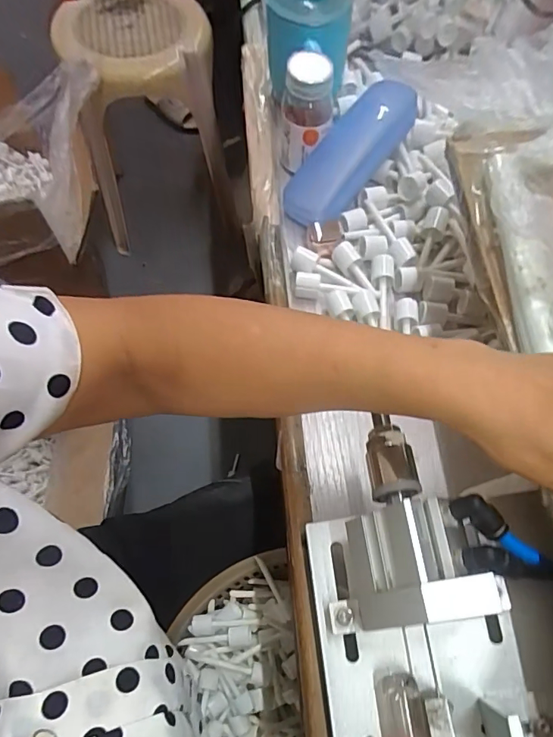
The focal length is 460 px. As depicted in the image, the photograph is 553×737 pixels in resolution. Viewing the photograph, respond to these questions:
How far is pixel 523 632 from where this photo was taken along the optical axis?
0.778 feet

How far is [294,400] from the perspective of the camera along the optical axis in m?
0.253

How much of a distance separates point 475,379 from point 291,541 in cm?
17.9

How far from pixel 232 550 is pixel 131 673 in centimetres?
27.1

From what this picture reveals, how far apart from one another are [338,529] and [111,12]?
1.348m

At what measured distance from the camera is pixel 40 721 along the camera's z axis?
0.172 meters

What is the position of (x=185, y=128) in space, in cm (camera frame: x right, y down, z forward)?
(-27.9, -71.2, 176.0)

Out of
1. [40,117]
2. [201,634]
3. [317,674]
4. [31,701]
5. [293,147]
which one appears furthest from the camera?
[40,117]

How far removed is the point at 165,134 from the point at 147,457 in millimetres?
1169

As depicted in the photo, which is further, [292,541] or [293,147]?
[293,147]

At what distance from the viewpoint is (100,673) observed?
0.188 metres

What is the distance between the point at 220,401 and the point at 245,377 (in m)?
0.025

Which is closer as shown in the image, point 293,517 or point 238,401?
point 238,401

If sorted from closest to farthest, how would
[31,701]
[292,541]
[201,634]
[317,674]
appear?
[31,701] → [317,674] → [292,541] → [201,634]

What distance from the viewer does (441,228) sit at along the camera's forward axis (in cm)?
46.1

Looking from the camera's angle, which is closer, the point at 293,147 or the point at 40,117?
the point at 293,147

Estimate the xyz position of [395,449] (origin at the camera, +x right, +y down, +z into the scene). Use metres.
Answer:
(0.074, 0.053, 0.276)

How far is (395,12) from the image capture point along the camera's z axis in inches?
23.98

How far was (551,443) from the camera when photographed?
20.3cm

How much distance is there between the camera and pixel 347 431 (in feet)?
1.213

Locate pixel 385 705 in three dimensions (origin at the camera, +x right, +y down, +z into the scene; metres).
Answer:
(0.065, 0.201, 0.230)

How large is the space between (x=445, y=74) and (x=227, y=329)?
0.339 m

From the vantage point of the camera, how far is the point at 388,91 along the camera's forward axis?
49.4 centimetres
